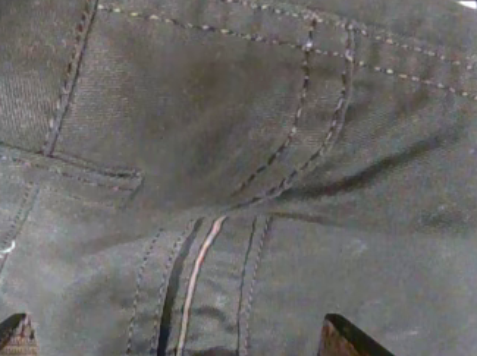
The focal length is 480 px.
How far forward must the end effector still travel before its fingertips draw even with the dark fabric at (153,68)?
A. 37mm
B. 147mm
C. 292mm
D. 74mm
D
